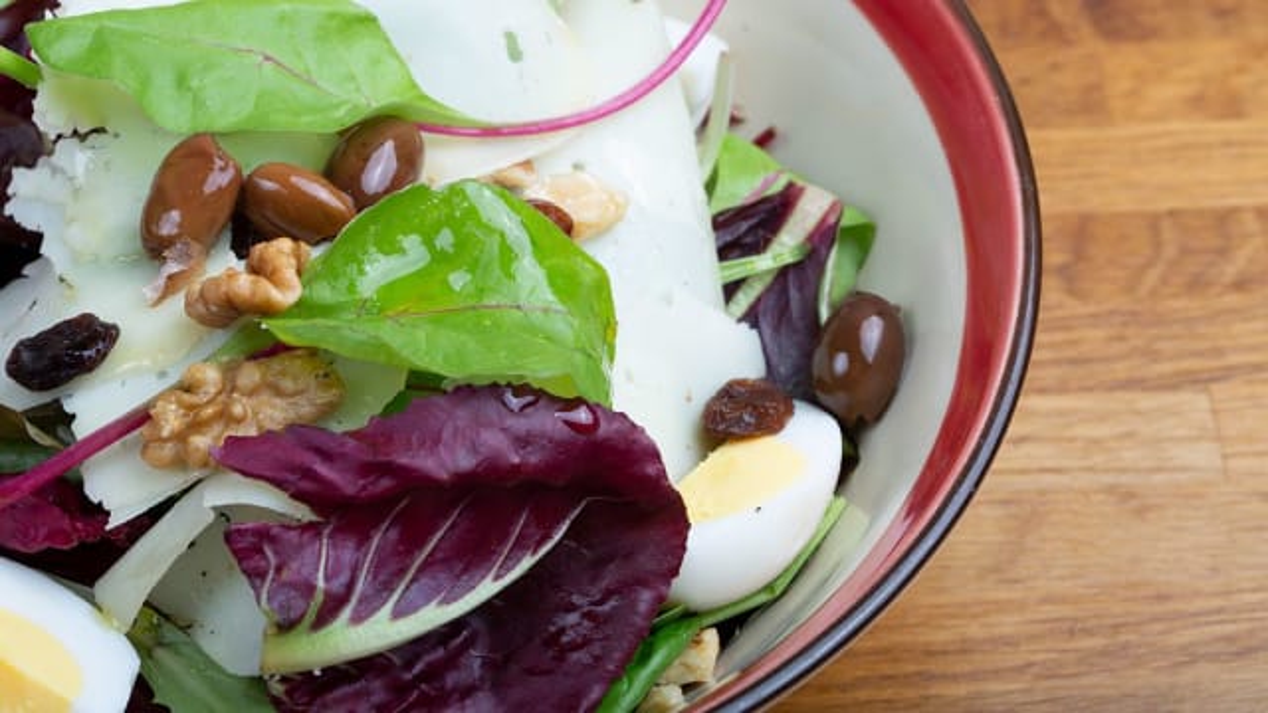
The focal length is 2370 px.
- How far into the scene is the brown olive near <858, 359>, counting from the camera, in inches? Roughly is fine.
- 16 in.
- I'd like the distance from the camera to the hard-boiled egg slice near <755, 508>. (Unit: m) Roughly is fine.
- 0.38 m.
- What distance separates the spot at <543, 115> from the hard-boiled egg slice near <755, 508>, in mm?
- 76 mm.
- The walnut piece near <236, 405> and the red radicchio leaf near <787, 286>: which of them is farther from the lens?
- The red radicchio leaf.
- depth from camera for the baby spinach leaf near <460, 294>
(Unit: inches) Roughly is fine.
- 14 in.
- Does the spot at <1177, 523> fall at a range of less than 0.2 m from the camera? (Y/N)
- N.
